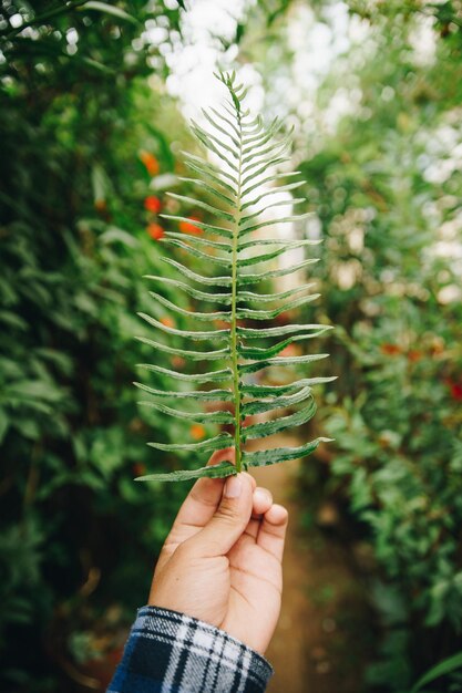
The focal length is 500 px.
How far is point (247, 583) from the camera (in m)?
0.41
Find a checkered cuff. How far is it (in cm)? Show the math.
Location: (186, 658)
Edges: (124, 650), (271, 669)
Apparent span = √((271 - 124)² + (669 - 650)²) = 148 px
Physical span ≈ 10.2 cm
Depth = focal length × physical span / apparent span = 500 × 10.2 / 148 = 34.5 cm
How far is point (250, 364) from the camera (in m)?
0.32
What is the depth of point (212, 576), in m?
0.36
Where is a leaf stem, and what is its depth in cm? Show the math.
Location: (234, 306)
Edges: (237, 106), (237, 472)
Apparent span = 472 - 106 = 366 px
Physical span ≈ 23.6 cm
Depth = focal length × physical span / apparent span = 500 × 23.6 / 366 = 32.2 cm
